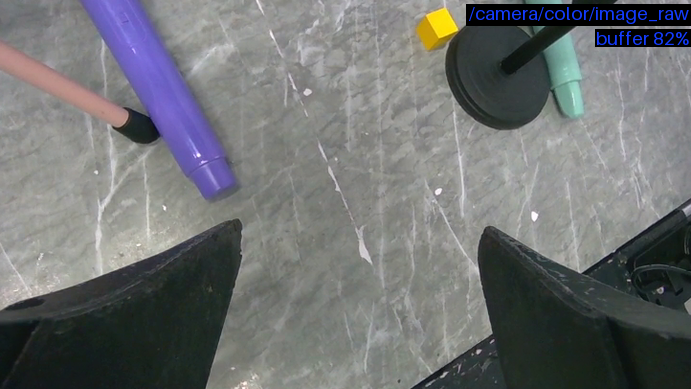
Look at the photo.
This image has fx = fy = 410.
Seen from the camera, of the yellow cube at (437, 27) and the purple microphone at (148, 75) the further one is the yellow cube.
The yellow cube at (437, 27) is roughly 3.5 centimeters across.
